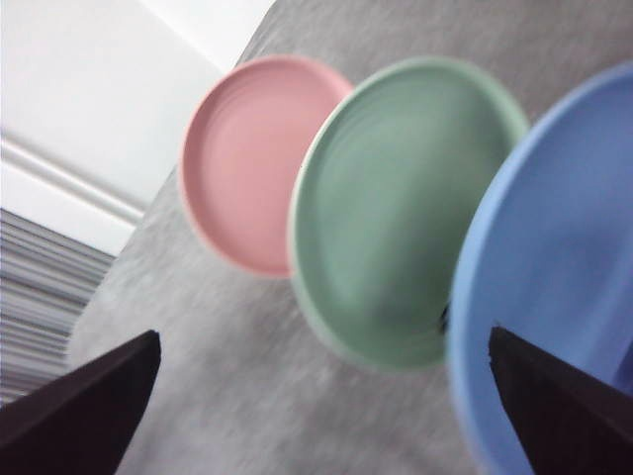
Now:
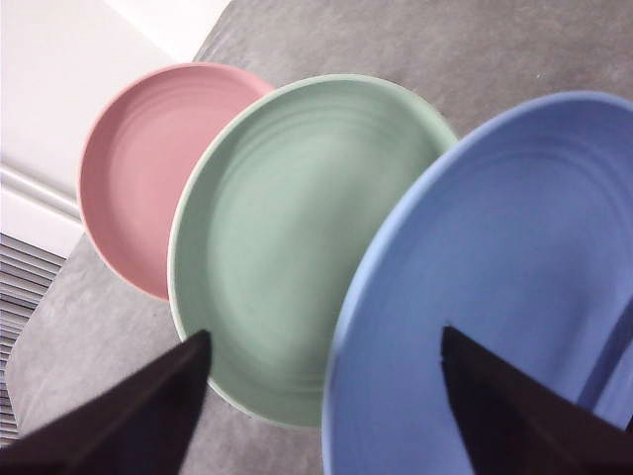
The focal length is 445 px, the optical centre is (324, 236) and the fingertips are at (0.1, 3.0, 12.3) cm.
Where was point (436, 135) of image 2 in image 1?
[506, 115]
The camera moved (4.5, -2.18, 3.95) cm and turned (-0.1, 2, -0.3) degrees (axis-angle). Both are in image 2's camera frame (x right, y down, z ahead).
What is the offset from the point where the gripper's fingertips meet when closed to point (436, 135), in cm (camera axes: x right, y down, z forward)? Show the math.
Same point in image 1: (506, 115)
Lens distortion: small
With the camera's turn undone = (506, 115) rotated by (0.1, -2, 0.3) degrees = (489, 117)
Parallax in x = 489 − 436 = 53 px
Pixels from centre = 489 − 324 = 165 px
Depth = (focal length × move right − pixels from centre × move ahead) ÷ parallax = (445 × 4.5 − 165 × 3.95) ÷ 53 = (2002.5 − 651.75) ÷ 53 = 1350.75 ÷ 53 = 25.5 cm
Right of the camera = (x − centre x) × depth ÷ focal length = (436 − 324) × 25.5 ÷ 445 = 6.4 cm
Down from the camera = (y − centre y) × depth ÷ focal length = (135 − 236) × 25.5 ÷ 445 = -5.8 cm
Offset = (right, down, depth) − fingertips = (6.4, -5.8, 25.5) − (0.1, 3.0, 12.3) = (6.3, -8.8, 13.2) cm
Between the fingers? no
